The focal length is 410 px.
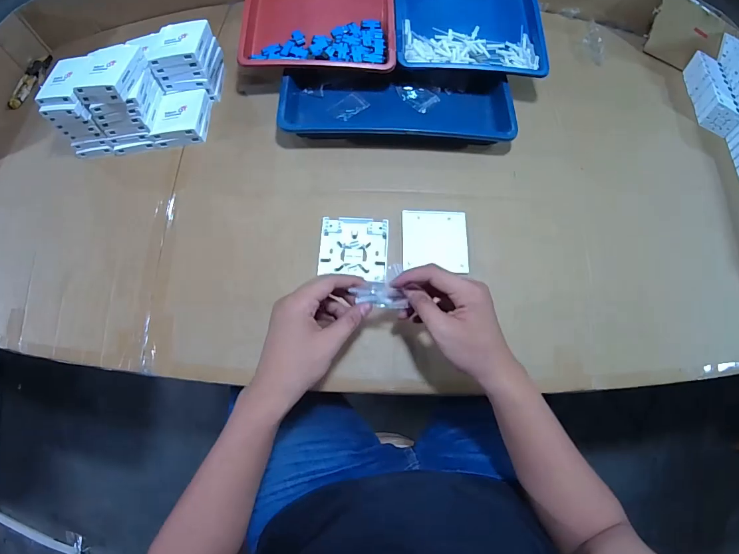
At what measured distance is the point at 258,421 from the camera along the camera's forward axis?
1.171 ft

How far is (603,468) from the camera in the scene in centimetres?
109.8

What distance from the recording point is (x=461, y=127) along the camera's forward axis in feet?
1.947

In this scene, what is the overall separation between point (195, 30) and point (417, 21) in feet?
1.160

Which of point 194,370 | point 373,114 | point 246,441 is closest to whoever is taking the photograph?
point 246,441

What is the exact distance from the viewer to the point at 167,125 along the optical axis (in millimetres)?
560

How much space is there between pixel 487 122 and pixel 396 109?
0.471ft

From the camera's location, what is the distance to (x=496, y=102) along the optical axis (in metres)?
0.589

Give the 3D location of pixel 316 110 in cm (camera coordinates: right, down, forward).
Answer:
(-7.8, -25.9, 59.8)

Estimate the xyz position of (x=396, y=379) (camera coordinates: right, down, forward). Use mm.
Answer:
(34, 125, 492)

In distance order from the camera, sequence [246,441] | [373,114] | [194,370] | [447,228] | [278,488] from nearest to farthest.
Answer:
[246,441] < [278,488] < [194,370] < [447,228] < [373,114]

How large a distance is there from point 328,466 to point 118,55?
0.643 metres

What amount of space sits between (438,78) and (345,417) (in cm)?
53.6

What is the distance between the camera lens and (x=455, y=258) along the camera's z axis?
20.90 inches

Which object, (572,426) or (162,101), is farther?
(572,426)

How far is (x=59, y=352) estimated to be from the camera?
1.600ft

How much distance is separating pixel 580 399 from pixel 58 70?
1.374 metres

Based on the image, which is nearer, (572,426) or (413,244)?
(413,244)

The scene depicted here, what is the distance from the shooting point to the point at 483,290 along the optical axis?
0.394 meters

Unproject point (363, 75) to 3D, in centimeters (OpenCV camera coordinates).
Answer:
(-0.4, -32.4, 60.7)

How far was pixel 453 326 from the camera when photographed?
38.5 cm

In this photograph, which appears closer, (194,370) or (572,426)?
(194,370)

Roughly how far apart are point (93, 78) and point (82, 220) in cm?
23.5
